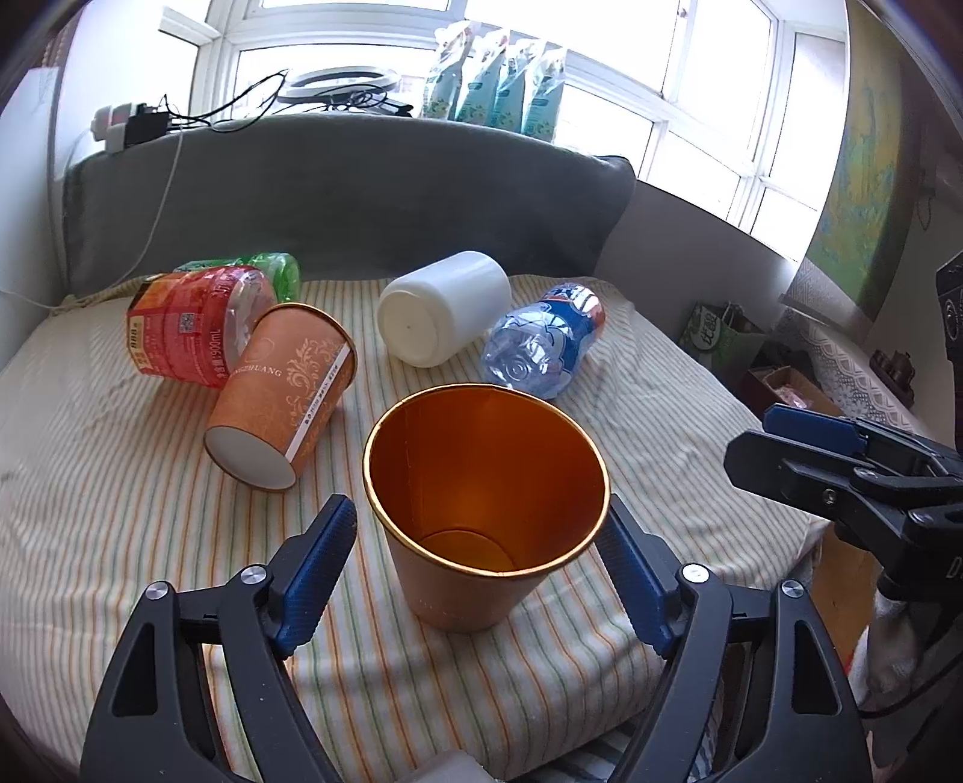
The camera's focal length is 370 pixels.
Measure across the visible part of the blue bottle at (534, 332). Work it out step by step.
Physical size ≈ 6.0 cm
Edges: (505, 315), (581, 360)
Apparent size = √((581 − 505)² + (360 − 315)²) = 88 px
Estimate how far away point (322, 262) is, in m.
0.409
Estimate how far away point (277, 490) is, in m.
0.167
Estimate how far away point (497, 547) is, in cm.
15.8
